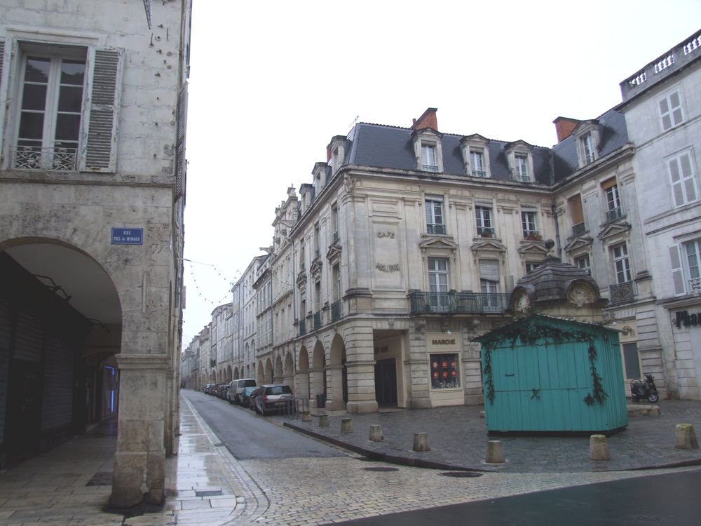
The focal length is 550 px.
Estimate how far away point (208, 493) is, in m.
8.293
